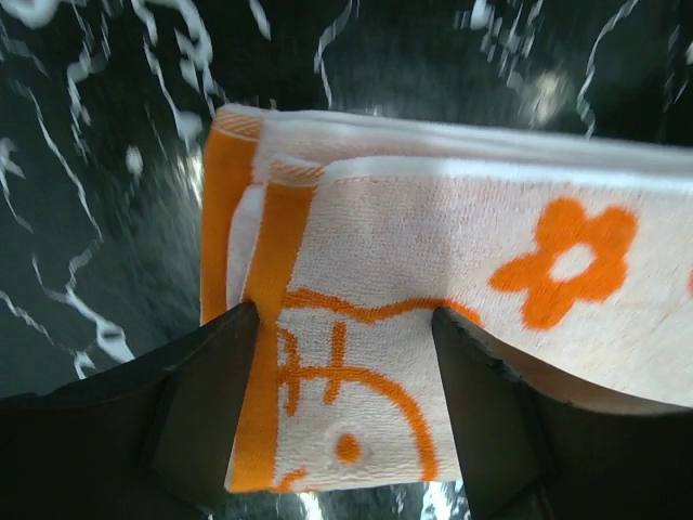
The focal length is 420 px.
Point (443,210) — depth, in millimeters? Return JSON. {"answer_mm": 130}
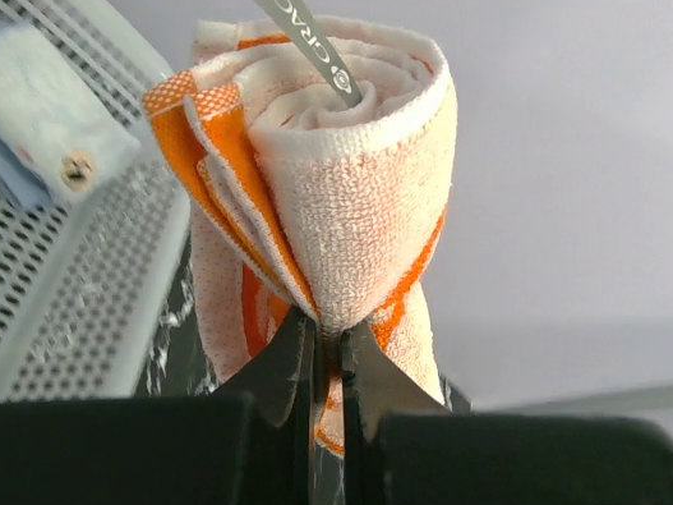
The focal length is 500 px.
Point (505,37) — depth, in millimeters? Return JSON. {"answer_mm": 415}
